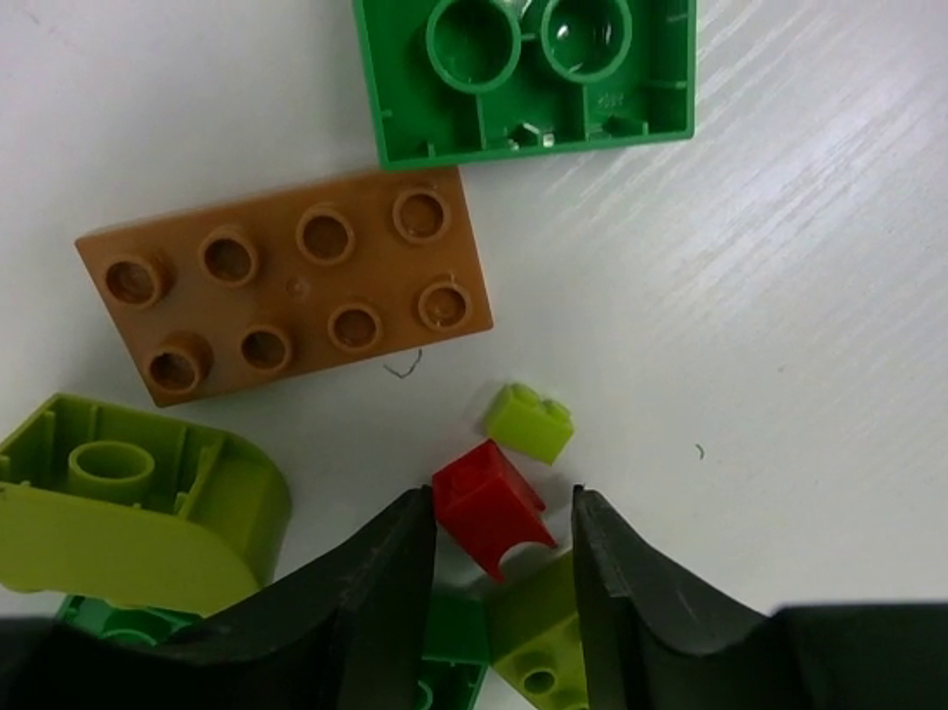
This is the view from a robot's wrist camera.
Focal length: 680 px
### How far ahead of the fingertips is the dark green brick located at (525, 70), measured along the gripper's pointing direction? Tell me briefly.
I'd say 2.5cm.

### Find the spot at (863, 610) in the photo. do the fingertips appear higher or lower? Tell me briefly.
The fingertips are higher in the photo.

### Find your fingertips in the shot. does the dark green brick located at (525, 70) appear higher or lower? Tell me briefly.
The dark green brick located at (525, 70) is higher in the shot.

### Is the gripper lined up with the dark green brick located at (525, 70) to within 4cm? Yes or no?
no

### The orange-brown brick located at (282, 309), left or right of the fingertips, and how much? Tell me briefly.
Looks like 3.6cm left.

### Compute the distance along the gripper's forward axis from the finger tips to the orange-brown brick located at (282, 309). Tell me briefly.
That'd be 0.8cm.

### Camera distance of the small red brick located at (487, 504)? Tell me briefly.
Close to 14.0cm.

